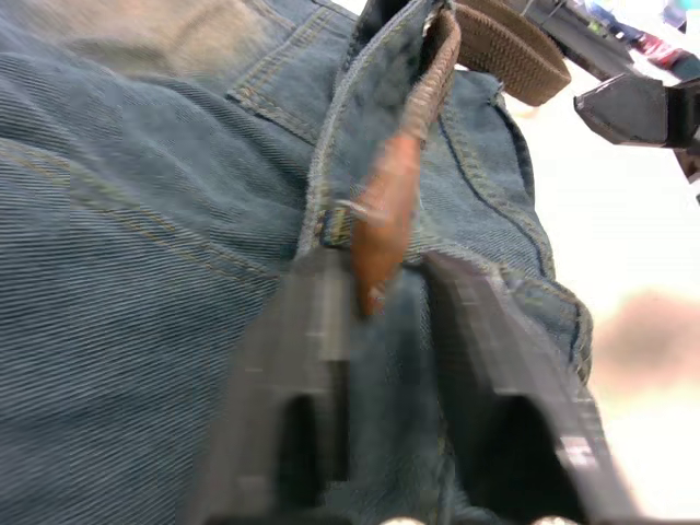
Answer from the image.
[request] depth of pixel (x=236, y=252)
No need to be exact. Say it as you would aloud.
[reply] twelve centimetres
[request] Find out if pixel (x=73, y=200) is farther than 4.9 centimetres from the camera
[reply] yep
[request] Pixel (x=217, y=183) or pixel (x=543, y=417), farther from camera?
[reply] pixel (x=217, y=183)
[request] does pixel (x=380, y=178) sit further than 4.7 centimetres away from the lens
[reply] yep
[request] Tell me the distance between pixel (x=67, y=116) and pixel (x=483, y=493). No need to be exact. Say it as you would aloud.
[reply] fourteen centimetres
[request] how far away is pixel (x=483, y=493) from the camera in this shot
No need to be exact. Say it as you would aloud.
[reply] seven centimetres
